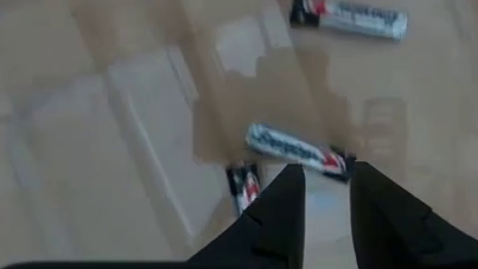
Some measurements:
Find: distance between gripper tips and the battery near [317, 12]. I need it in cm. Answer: About 9.1 centimetres.
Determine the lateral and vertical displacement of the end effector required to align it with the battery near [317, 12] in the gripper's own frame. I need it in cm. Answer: 0.5 centimetres to the right; 3.6 centimetres up.
